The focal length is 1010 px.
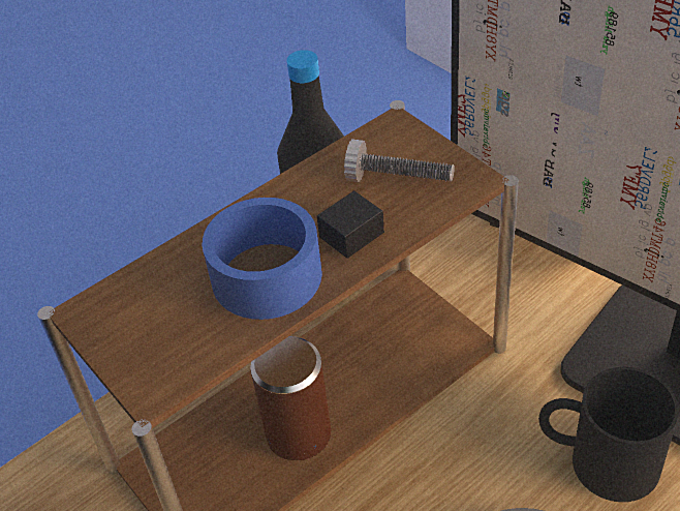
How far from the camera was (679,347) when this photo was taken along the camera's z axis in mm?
1042

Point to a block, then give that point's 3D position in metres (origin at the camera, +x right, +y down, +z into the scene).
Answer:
(350, 223), at (0.009, -0.027, 0.852)

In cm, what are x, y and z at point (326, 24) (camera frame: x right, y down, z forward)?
(-3.7, -61.8, 269.9)

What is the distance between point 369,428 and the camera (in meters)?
1.023

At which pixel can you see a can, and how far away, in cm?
[292, 399], 92.4 cm

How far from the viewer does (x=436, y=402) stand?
1.049m

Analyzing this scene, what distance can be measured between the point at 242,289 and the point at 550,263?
491 mm

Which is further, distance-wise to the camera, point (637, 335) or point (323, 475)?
point (637, 335)

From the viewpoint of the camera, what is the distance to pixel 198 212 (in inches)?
87.96

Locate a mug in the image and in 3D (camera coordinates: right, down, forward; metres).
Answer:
[623, 416], at (0.277, 0.157, 0.992)

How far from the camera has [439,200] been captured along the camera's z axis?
903 mm

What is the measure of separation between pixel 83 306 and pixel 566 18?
477 millimetres

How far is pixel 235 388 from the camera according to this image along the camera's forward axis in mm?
1070

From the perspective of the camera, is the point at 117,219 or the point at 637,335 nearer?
the point at 637,335

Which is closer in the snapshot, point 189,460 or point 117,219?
point 189,460

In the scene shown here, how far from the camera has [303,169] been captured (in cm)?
94.5

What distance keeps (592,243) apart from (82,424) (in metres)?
0.560

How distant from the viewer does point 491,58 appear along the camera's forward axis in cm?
94.7

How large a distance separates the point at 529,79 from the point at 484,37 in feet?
0.187

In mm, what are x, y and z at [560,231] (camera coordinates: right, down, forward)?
(225, -25, 1034)
